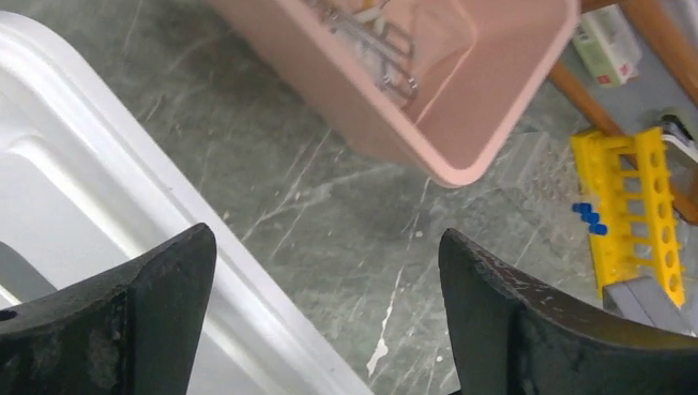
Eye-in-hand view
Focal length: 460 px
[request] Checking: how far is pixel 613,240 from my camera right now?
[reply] Relative to the camera, pixel 613,240 sits at a depth of 63.1 centimetres.
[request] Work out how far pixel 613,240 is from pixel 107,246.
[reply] Between pixel 613,240 and pixel 107,246, the distance is 65.1 centimetres.
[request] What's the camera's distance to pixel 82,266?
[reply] The picture puts pixel 82,266 at a depth of 16.6 centimetres.
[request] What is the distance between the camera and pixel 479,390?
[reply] The camera depth at pixel 479,390 is 10.5 centimetres.
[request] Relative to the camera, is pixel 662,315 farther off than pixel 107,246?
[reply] yes
